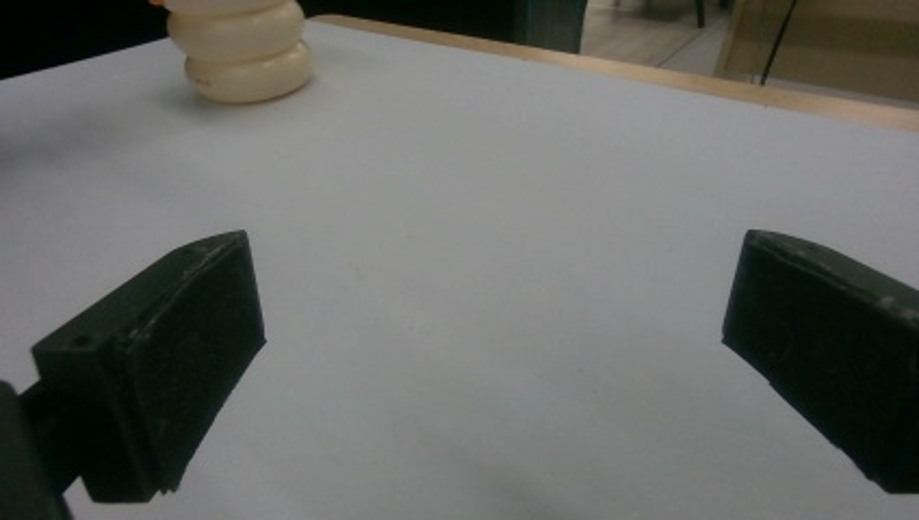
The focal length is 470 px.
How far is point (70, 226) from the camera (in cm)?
25.8
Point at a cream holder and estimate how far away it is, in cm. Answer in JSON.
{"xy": [241, 50], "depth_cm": 35.1}
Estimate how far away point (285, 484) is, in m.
0.14
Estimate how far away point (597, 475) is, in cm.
14.2
